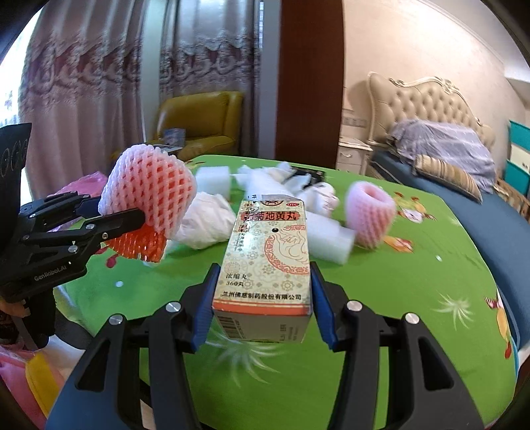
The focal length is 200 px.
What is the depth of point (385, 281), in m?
0.21
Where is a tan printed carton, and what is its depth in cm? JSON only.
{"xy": [262, 297], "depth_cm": 9.4}
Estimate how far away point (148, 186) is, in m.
0.14
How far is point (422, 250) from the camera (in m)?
0.25
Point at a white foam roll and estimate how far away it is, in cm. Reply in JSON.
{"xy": [330, 242], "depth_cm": 23.0}
